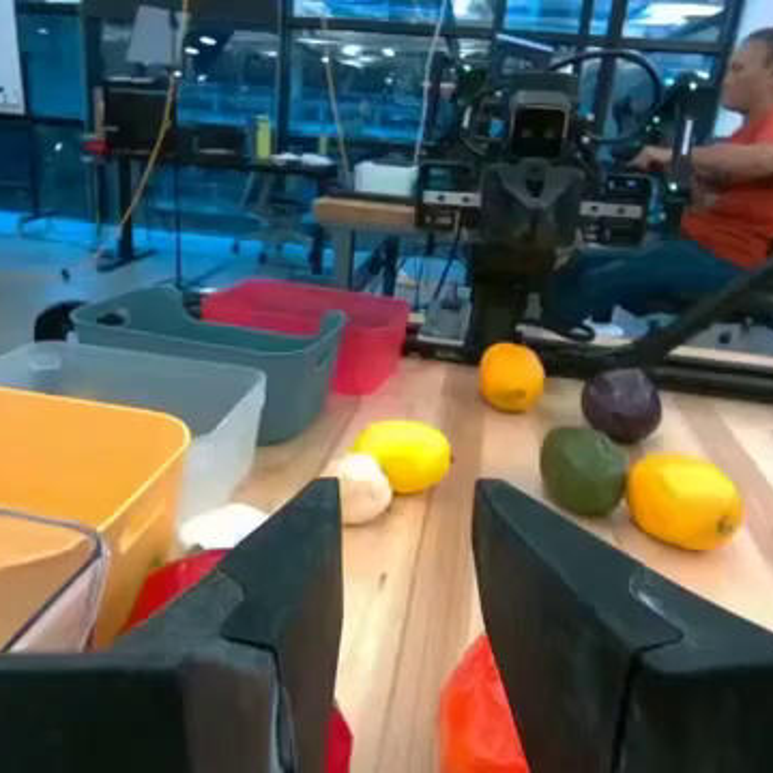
### If the goal is to get the orange fruit at column 512, row 366 farther from the photo's vertical midline, should I tap its right or left side?
left

### If only the left half of the picture were kept, would the orange fruit at column 512, row 366 be cropped out?
yes

